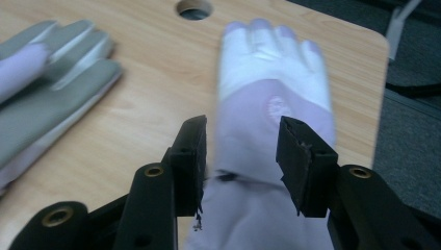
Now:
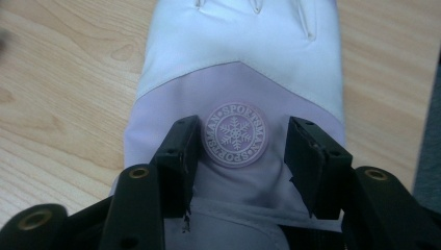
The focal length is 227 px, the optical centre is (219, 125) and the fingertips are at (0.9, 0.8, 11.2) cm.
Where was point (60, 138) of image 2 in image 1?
[165, 128]
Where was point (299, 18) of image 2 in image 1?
[305, 62]
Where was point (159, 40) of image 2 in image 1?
[232, 69]
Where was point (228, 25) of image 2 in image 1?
[270, 62]
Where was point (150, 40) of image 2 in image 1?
[223, 69]
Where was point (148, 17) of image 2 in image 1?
[208, 59]
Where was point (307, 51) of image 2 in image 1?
[310, 79]
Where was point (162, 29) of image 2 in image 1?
[233, 63]
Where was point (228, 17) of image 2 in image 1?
[269, 58]
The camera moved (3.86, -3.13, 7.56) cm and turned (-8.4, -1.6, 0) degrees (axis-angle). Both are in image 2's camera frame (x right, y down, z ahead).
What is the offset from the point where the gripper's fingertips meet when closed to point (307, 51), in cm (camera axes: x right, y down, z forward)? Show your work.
Match in image 1: (310, 79)
Lens distortion: small, but the shift is too small to rely on once the turn is undone
Depth ≈ 10.4 cm
Right of the camera = (x − centre x) × depth ÷ focal length = (307 − 219) × 10.4 ÷ 227 = 4.0 cm
Down from the camera = (y − centre y) × depth ÷ focal length = (51 − 125) × 10.4 ÷ 227 = -3.4 cm
Offset = (right, down, depth) − fingertips = (4.0, -3.4, 10.4) − (0.9, 0.8, 11.2) = (3.1, -4.2, -0.8) cm
Would the fingertips close on that exact spot? no
